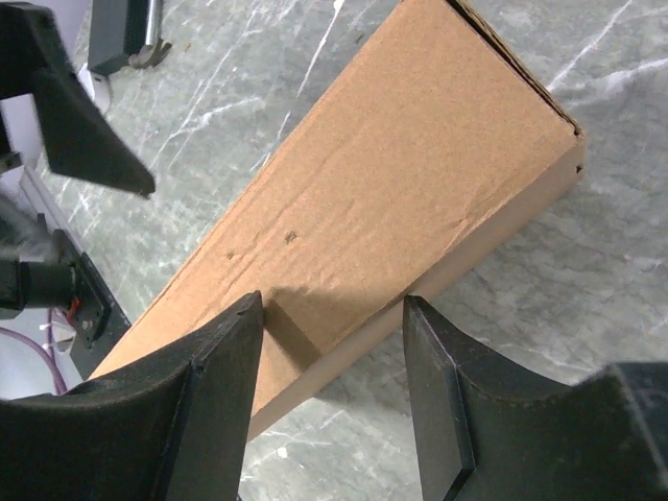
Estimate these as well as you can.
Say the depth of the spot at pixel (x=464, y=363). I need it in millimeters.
Around 83 mm.

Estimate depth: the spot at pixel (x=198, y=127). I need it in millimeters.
Maybe 496 mm.

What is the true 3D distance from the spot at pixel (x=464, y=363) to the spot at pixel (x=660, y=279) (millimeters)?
That's roughly 210 mm.

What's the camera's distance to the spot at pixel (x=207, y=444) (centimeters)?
About 9.0 cm.

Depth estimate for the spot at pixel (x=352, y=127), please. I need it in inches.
Looks like 5.2 in.

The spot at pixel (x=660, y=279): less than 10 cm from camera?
no

